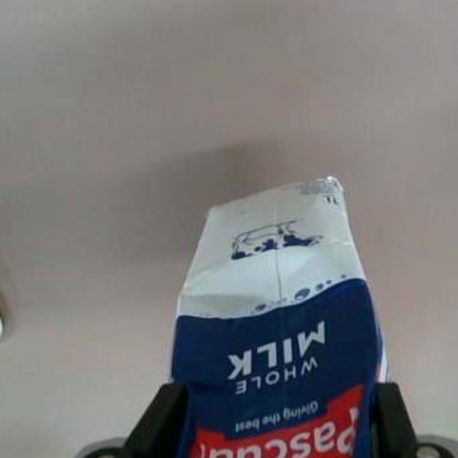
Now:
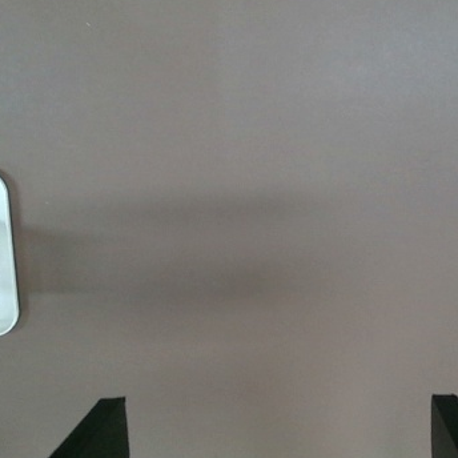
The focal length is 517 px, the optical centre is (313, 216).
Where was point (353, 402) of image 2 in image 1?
[421, 369]
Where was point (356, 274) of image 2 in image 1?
[415, 230]
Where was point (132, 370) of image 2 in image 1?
[151, 361]
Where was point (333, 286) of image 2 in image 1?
[385, 247]
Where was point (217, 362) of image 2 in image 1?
hidden
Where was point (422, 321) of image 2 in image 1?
out of view
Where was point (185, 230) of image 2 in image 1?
[176, 201]
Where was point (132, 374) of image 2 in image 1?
[152, 365]
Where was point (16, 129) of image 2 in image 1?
out of view
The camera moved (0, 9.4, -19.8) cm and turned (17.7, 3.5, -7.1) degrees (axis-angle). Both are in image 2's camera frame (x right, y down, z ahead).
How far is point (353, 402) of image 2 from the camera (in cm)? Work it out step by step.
In image 1: (421, 369)
Lens distortion: small
With the camera's turn undone = (421, 369) rotated by (-17.7, -3.5, 7.1) degrees = (369, 577)
Shift in y = 577 − 402 = 175 px
Pixels from centre = 577 − 216 = 361 px
Depth = (focal length × move down − pixels from centre × move ahead) / shift = (517 × 9.4 − 361 × (-19.8)) / 175 = (4859.8 − (-7147.8)) / 175 = 12007.6 / 175 = 68.6 cm
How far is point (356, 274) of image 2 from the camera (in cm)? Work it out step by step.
In image 1: (415, 230)
Lens distortion: small
With the camera's turn undone = (415, 230) rotated by (-17.7, -3.5, 7.1) degrees = (375, 407)
Shift in y = 407 − 274 = 133 px
Pixels from centre = 407 − 216 = 191 px
Depth = (focal length × move down − pixels from centre × move ahead) / shift = (517 × 9.4 − 191 × (-19.8)) / 133 = (4859.8 − (-3781.8)) / 133 = 8641.6 / 133 = 65.0 cm
